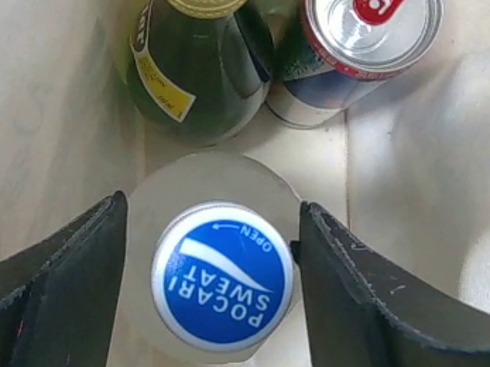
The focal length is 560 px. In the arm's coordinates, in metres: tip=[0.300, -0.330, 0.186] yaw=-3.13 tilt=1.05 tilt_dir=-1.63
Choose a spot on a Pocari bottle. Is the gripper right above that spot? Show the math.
Pocari bottle: pixel (212, 273)
Spot straight below the gripper: (211, 211)
Error right in the picture ≈ -0.002 m
Error up in the picture ≈ -0.014 m
Picture right, in the arm's axes = (cos(yaw), sin(yaw)) = (cos(-3.13), sin(-3.13)) = (-1.000, -0.012)
Picture up, in the arm's axes = (-sin(yaw), cos(yaw)) = (0.012, -1.000)
Move = error right × picture right + error up × picture up = -0.002 × (-1.000, -0.012) + (-0.014) × (0.012, -1.000) = (0.002, 0.014) m
New position = tip + move = (0.300, -0.330) + (0.002, 0.014) = (0.302, -0.316) m
Length of the move = √(0.002² + 0.014²) = 0.014 m
Lined up (within 0.02 m)? 0.014 < 0.02, so yes
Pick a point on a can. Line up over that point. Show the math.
Can: pixel (366, 23)
Spot straight below the gripper: (211, 211)
Error right in the picture ≈ 0.057 m
Error up in the picture ≈ 0.069 m
Picture right, in the arm's axes = (cos(yaw), sin(yaw)) = (cos(-3.13), sin(-3.13)) = (-1.000, -0.012)
Picture up, in the arm's axes = (-sin(yaw), cos(yaw)) = (0.012, -1.000)
Move = error right × picture right + error up × picture up = 0.057 × (-1.000, -0.012) + 0.069 × (0.012, -1.000) = (-0.056, -0.070) m
New position = tip + move = (0.300, -0.330) + (-0.056, -0.070) = (0.244, -0.400) m
Length of the move = √((-0.056)² + (-0.070)²) = 0.090 m
Lined up already (within 0.02 m)? 0.090 ≥ 0.02, so no
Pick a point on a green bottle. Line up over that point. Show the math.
Green bottle: pixel (202, 43)
Spot straight below the gripper: (211, 211)
Error right in the picture ≈ -0.002 m
Error up in the picture ≈ 0.056 m
Picture right, in the arm's axes = (cos(yaw), sin(yaw)) = (cos(-3.13), sin(-3.13)) = (-1.000, -0.012)
Picture up, in the arm's axes = (-sin(yaw), cos(yaw)) = (0.012, -1.000)
Move = error right × picture right + error up × picture up = -0.002 × (-1.000, -0.012) + 0.056 × (0.012, -1.000) = (0.003, -0.056) m
New position = tip + move = (0.300, -0.330) + (0.003, -0.056) = (0.303, -0.386) m
Length of the move = √(0.003² + (-0.056)²) = 0.056 m
Lined up already (within 0.02 m)? 0.056 ≥ 0.02, so no
